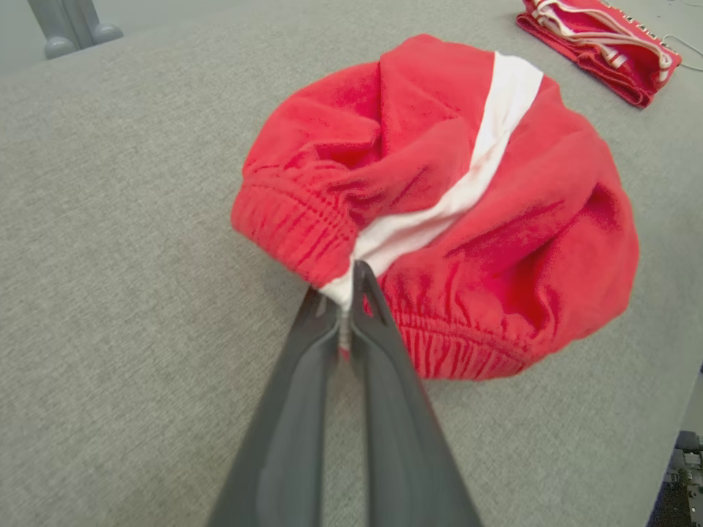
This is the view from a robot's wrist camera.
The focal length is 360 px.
How much more remote from the camera is the point at (601,438) than the point at (558,173)?
4.1 cm farther.
Compute the norm of the vector from the point at (692,334) to the point at (558,173).
Around 18.4 cm.
depth from camera for the point at (77,426)
I'd estimate 13.0 cm.
